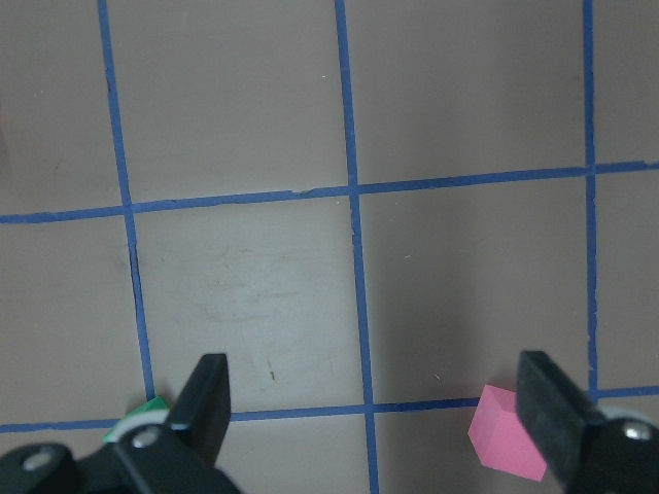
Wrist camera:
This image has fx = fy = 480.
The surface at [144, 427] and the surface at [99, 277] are 46.2 centimetres apart.
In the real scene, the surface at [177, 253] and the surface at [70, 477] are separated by 43.0 centimetres, point to point.
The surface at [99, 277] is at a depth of 51.2 centimetres.
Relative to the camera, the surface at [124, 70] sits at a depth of 48.5 centimetres.
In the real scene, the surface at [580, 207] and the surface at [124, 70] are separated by 48.0 centimetres, point to point.
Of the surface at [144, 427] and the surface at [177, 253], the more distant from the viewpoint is the surface at [177, 253].
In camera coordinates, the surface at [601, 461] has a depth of 8.8 centimetres.
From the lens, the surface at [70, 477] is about 9.4 centimetres away.
